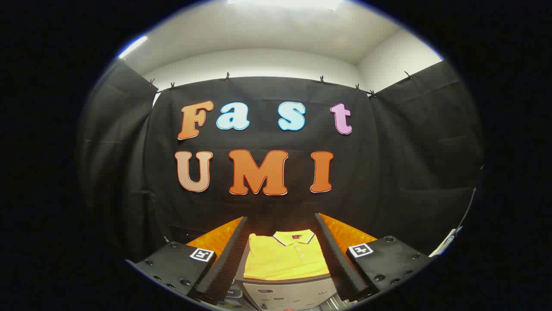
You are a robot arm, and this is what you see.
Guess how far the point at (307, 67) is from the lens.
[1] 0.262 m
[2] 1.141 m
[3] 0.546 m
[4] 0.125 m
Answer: 2
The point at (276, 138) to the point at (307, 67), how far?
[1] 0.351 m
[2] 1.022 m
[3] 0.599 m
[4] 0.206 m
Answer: 2
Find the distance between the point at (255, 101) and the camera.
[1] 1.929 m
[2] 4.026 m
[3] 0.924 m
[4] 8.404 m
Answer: 3
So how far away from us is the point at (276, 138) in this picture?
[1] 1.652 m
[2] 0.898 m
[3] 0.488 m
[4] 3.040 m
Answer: 2
